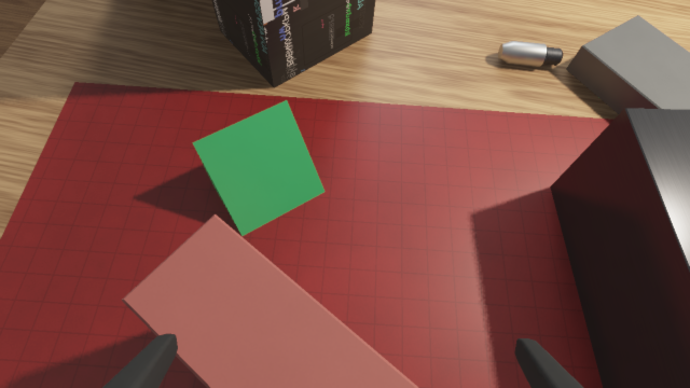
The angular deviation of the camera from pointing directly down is 28°.
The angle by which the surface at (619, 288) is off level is 90°.
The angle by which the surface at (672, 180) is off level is 0°.
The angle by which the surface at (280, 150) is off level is 47°.
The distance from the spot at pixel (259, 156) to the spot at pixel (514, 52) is 203 millimetres.
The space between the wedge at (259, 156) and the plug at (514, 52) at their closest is 169 millimetres.
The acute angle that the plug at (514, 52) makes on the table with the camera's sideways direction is 6°.
